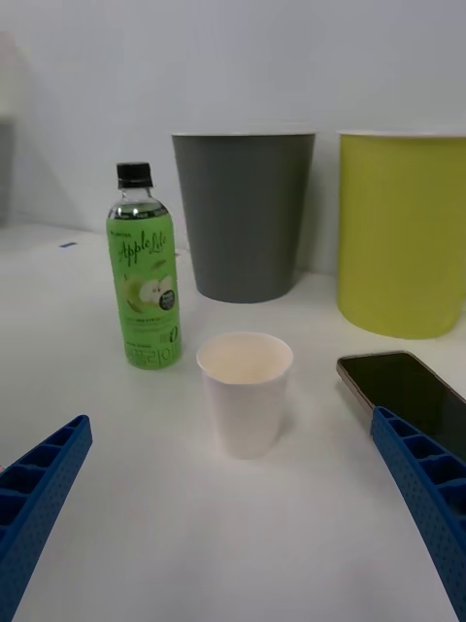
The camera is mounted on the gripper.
Input: Which is farther away in this picture, the upright green bottle or the paper cup?
Output: upright green bottle
Input: For a 0.09 m opening, is the paper cup narrow enough?
Output: Yep.
Input: Is the width of the upright green bottle above 0.03 m?
Output: Yep.
Input: I need the length of the upright green bottle. [m] No need to be exact.
Output: 0.21
